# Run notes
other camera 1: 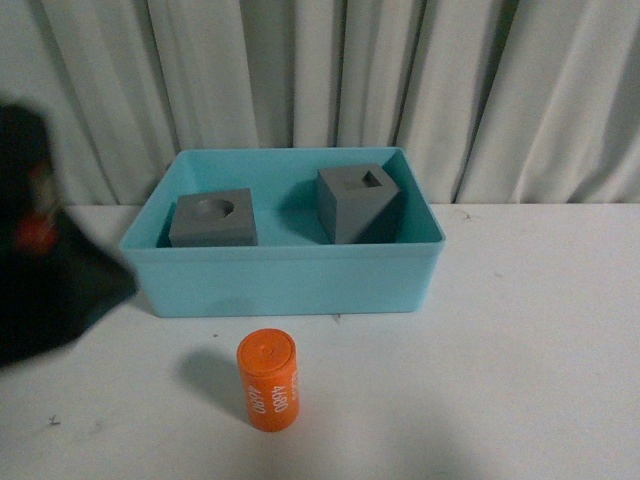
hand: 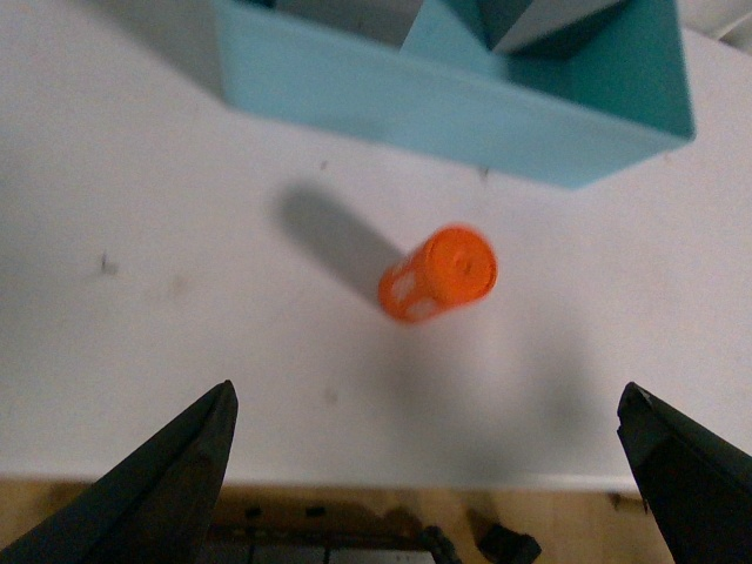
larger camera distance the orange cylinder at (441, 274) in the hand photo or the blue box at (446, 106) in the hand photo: blue box
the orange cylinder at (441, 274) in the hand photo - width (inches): 1.5
